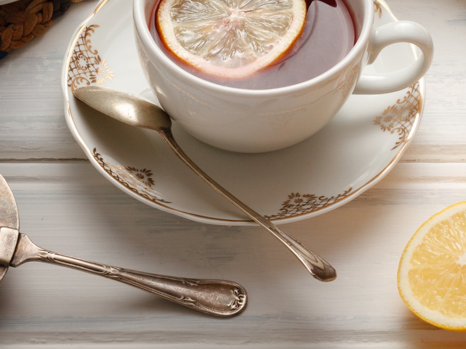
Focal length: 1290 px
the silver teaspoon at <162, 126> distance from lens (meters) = 0.51
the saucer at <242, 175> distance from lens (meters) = 0.51
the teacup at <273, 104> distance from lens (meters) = 0.47
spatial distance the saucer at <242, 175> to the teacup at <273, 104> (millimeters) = 50
